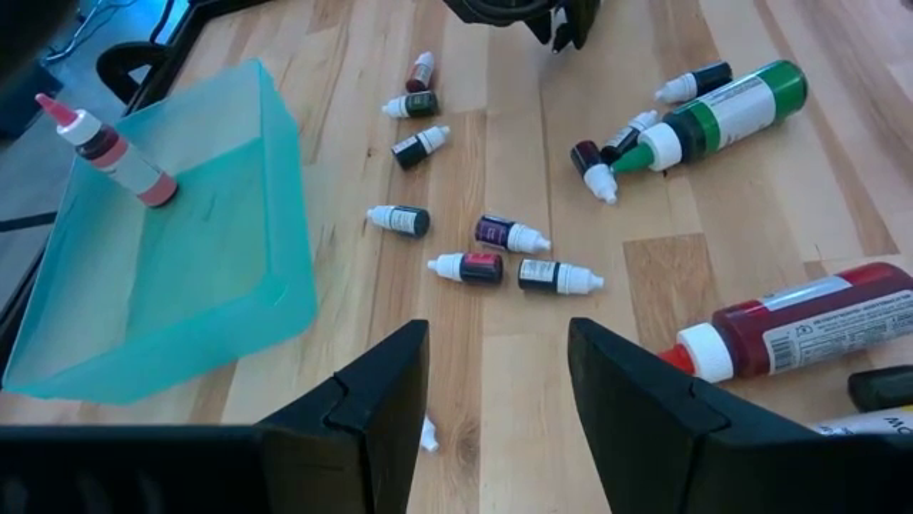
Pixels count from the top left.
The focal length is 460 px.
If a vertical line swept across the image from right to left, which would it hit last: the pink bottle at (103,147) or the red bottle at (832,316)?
The pink bottle
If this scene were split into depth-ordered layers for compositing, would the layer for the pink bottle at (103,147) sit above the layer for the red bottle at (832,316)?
No
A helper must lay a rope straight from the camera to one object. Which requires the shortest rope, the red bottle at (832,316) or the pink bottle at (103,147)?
The red bottle
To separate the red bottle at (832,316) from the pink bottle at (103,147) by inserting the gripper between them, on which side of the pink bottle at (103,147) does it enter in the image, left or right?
Right
